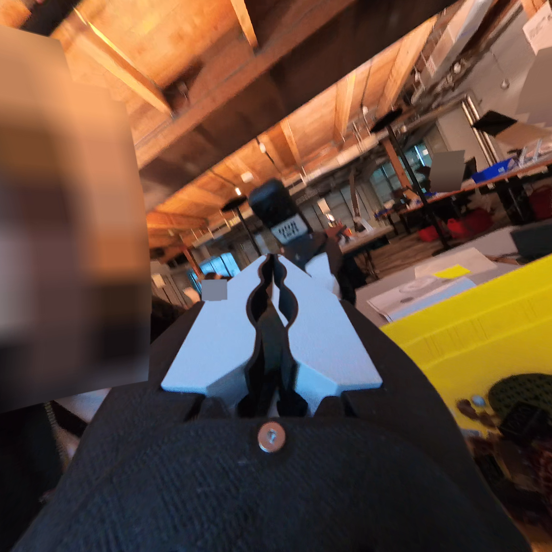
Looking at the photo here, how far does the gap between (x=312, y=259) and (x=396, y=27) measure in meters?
3.746

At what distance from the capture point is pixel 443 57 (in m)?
3.697

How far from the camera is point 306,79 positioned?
2930mm

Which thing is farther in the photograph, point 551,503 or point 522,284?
point 522,284

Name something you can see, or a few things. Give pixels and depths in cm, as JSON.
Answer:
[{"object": "black round plate", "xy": [519, 391], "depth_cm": 20.5}]

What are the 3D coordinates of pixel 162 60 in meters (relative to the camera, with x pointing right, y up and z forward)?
(-1.232, 2.337, 2.515)

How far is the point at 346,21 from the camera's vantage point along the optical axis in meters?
2.504

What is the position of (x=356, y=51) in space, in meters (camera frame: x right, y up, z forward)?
(0.965, 2.683, 2.762)

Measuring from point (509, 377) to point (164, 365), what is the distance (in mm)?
311

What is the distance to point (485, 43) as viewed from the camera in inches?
168.88

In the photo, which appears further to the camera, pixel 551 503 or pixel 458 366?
pixel 458 366

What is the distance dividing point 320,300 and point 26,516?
366 mm

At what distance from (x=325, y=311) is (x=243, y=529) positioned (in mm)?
64

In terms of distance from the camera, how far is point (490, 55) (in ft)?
15.456

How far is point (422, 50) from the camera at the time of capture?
4310mm

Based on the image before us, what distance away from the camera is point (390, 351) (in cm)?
7.4

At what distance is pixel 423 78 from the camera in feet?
14.282

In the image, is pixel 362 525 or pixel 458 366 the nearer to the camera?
pixel 362 525
